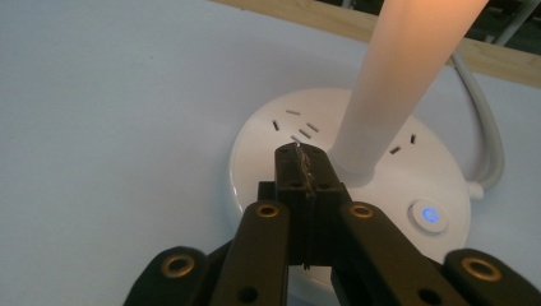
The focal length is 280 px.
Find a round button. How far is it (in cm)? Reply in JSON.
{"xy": [426, 213], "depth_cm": 12.0}
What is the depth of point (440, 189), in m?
0.130
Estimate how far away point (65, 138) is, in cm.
16.9
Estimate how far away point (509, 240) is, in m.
0.150
